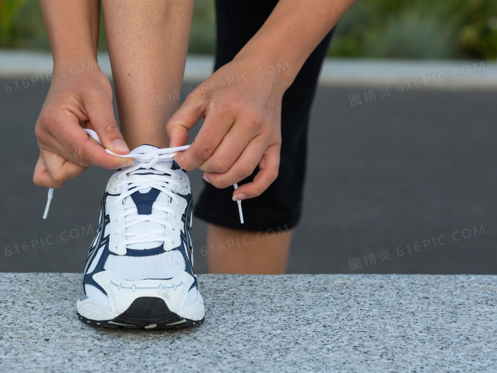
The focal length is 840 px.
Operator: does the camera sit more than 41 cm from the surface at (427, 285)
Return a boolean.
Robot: True
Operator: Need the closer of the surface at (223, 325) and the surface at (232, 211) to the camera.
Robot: The surface at (223, 325) sits closer.
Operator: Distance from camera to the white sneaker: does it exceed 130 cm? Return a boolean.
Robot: False
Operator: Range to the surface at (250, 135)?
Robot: It's about 66.7 cm away.
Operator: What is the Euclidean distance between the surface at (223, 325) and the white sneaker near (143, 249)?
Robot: Close to 9.1 cm.
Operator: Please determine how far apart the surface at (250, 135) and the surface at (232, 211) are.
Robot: Close to 24.4 cm.
